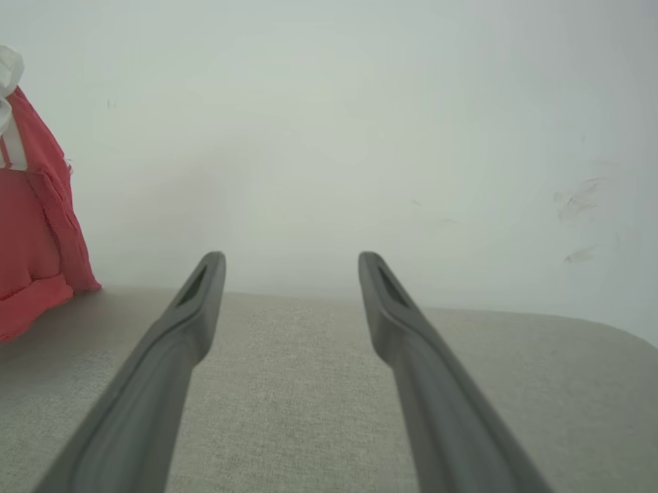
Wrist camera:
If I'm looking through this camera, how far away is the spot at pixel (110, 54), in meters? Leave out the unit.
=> 0.476
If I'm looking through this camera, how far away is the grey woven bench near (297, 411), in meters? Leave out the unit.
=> 0.257
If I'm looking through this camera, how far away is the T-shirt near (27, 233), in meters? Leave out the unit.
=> 0.272
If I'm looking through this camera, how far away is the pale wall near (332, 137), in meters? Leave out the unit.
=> 0.507
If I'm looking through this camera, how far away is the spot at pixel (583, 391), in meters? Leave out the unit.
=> 0.306
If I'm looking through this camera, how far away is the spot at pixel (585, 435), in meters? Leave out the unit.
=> 0.263
